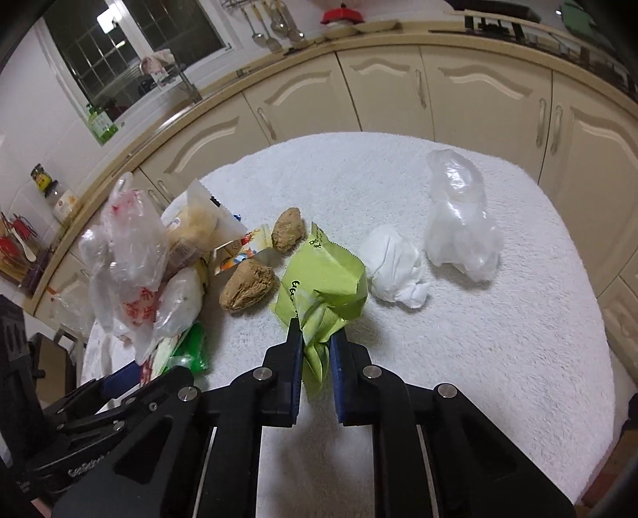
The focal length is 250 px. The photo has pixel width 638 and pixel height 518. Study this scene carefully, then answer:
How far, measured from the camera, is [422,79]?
535mm

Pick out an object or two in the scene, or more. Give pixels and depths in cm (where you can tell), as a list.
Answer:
- crumpled white tissue (393, 265): 12.0 cm
- clear plastic bag (459, 223)
- lime-green snack wrapper (323, 275): 10.5 cm

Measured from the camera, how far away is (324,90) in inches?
30.37

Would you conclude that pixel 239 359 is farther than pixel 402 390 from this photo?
Yes

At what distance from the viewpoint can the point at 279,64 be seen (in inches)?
24.99

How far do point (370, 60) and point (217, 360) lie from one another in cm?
92.7

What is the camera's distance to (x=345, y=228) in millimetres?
175

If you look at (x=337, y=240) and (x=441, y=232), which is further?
(x=337, y=240)

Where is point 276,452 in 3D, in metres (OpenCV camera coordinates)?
(-0.020, 0.101, 0.101)

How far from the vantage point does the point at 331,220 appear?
18.5 cm

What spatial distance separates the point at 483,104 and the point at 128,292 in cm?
78.7

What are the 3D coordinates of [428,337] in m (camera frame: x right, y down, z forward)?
(0.059, 0.038, 0.112)

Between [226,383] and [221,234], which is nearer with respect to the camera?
[226,383]

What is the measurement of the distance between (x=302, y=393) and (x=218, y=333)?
0.078 m

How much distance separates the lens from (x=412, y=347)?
4.41 inches

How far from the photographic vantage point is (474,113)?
0.485 metres

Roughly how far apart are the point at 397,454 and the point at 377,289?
0.292ft

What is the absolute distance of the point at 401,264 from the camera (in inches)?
4.71
